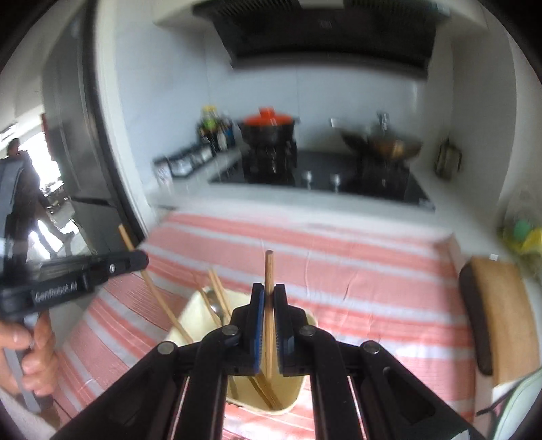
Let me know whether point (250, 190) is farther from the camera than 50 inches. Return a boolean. False
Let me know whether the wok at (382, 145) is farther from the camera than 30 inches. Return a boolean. False
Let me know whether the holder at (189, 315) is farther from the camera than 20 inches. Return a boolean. False
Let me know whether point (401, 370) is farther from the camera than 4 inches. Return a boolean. False
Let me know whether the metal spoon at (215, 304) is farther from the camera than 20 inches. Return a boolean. False
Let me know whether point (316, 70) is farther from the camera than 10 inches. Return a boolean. True
